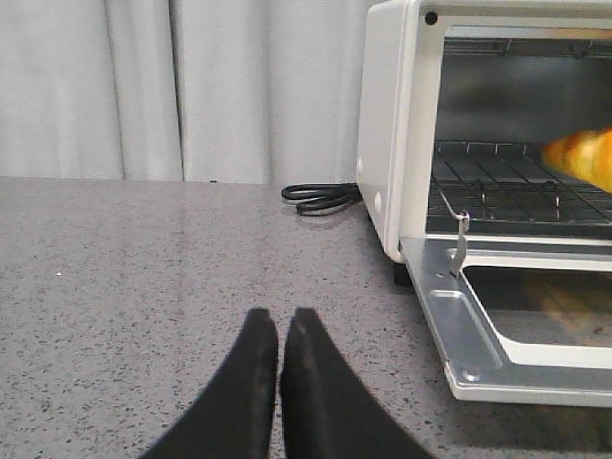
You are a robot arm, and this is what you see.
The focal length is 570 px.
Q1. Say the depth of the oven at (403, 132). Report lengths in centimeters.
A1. Its depth is about 36.9 cm.

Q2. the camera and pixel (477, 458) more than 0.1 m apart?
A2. yes

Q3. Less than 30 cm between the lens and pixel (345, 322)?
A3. no

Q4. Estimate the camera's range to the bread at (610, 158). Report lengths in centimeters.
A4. Depth: 38.3 cm.

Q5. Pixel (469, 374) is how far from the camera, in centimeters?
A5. The camera is 25.8 cm from pixel (469, 374).

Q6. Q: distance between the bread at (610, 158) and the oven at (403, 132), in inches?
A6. Roughly 5.4 in in a straight line.

